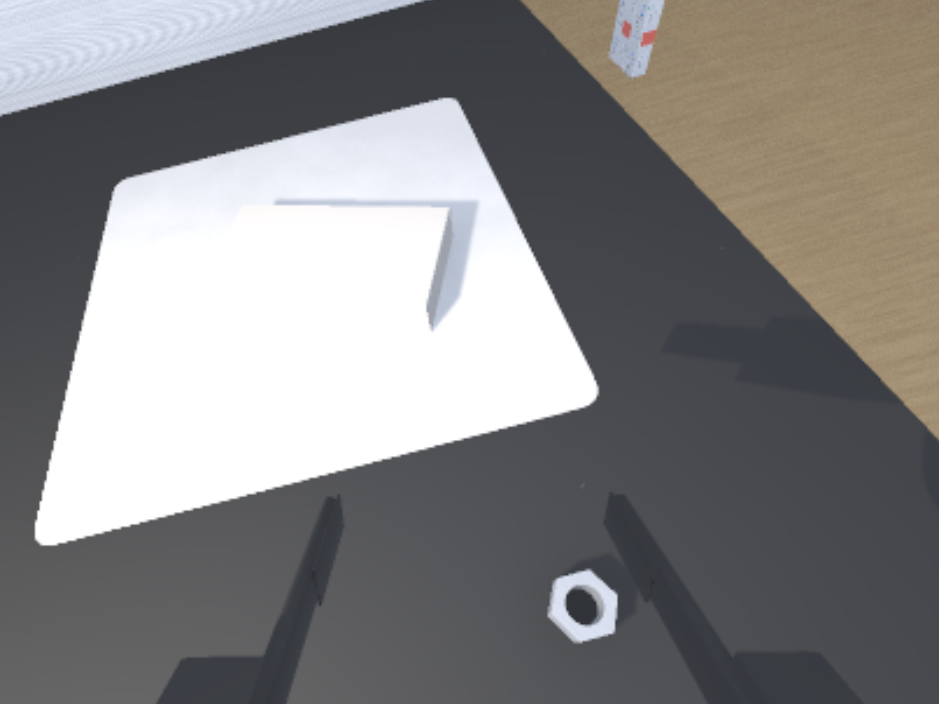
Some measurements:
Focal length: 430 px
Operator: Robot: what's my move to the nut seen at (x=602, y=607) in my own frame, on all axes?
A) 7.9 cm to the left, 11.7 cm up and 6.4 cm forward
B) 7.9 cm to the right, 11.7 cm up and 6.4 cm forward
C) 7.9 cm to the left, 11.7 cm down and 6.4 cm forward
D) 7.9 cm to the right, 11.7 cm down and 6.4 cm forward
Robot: D
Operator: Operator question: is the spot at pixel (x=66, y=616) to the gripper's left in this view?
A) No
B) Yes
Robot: B
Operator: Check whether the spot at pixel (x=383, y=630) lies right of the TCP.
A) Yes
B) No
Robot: B
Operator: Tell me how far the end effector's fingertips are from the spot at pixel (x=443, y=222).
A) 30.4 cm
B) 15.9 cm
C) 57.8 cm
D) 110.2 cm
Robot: A
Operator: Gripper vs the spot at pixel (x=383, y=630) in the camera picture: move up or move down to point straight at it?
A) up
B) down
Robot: B
